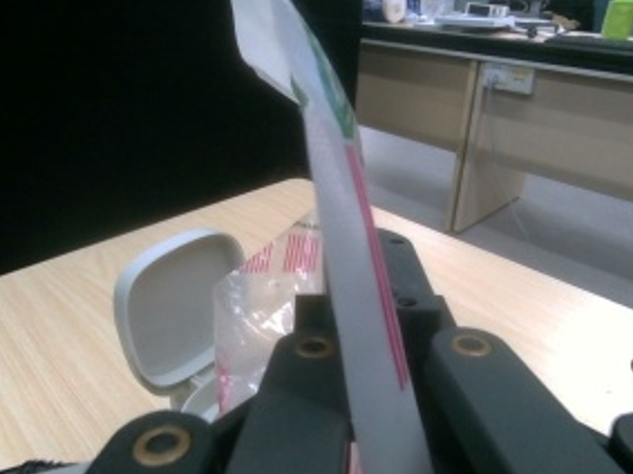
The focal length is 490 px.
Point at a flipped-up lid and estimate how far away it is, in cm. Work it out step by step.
Position in the image: (164, 311)
Edges: (146, 386), (190, 231)
Span in pixels = sqrt((190 - 146)^2 + (386 - 231)^2) = 161 px
True span ≈ 7.9 cm
Distance = focal length * true span / span in pixels = 490 * 7.9 / 161 = 24.0 cm
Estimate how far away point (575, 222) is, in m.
2.11
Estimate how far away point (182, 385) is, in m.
0.25
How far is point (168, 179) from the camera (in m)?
1.02
